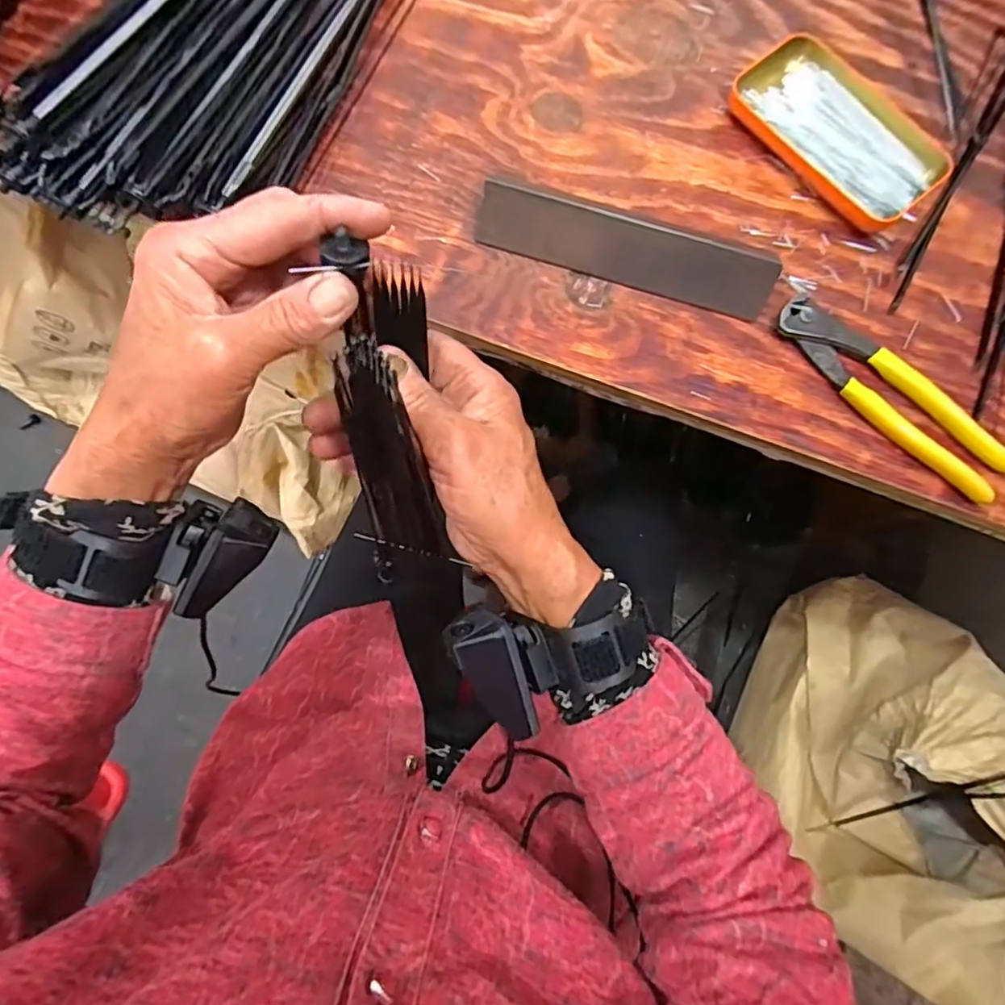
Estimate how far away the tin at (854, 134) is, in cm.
39.2
